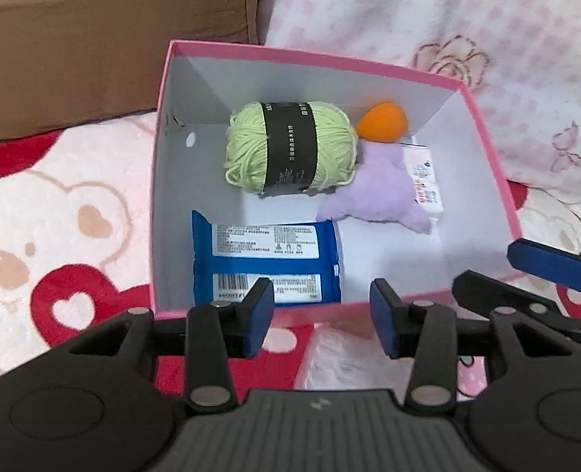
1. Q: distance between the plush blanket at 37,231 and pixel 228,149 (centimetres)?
19.1 centimetres
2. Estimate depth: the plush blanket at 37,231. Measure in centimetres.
28.1 centimetres
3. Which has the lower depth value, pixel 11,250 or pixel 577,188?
pixel 11,250
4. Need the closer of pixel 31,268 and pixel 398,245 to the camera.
pixel 31,268
